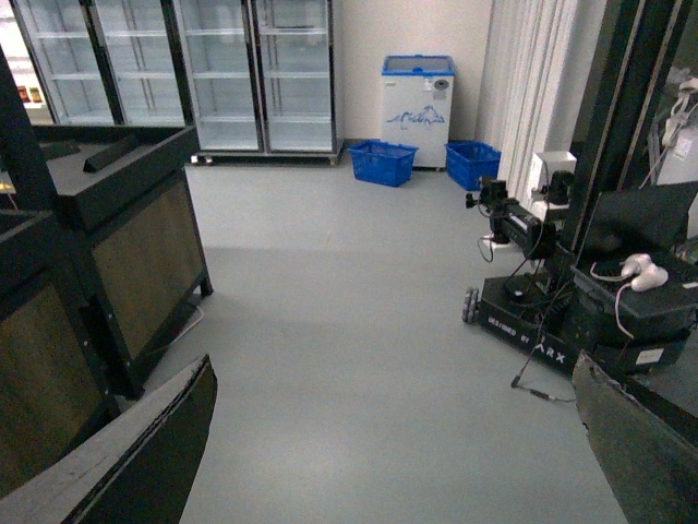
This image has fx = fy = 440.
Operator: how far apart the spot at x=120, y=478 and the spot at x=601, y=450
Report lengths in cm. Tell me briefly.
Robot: ~9.1 cm
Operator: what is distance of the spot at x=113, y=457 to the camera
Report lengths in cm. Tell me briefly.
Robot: Estimated at 6.8 cm.
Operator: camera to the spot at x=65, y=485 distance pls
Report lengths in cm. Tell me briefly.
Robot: I'd estimate 6.3 cm.
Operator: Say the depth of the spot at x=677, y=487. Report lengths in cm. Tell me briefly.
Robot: 7.2 cm, roughly.
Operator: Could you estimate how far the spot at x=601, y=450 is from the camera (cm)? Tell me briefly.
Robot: Around 8.9 cm.
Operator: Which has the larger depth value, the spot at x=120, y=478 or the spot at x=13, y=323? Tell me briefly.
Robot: The spot at x=13, y=323 sits farther back.
